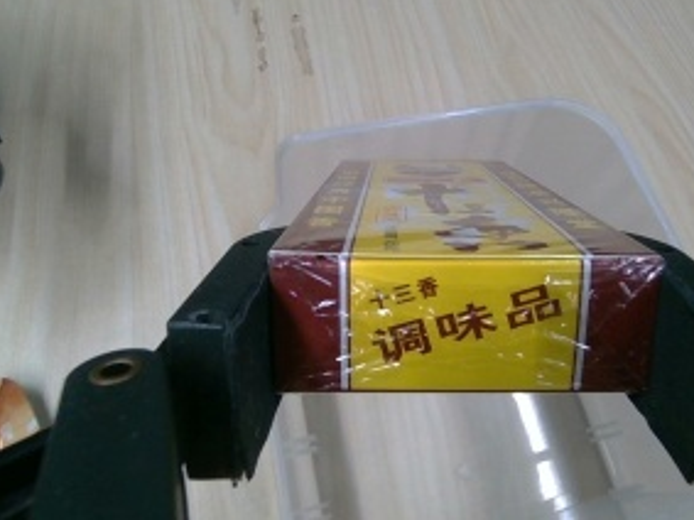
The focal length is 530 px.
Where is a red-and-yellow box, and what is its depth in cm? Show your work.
Position in the image: (457, 285)
Edge pixels: (270, 275), (658, 275)
Size in the image = 658 - 270 = 388 px
Real size ≈ 5.6 cm
Distance = focal length * real size / size in the image = 530 * 5.6 / 388 = 7.6 cm
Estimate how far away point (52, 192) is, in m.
0.26
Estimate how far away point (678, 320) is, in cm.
7.5
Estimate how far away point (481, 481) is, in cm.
22.3
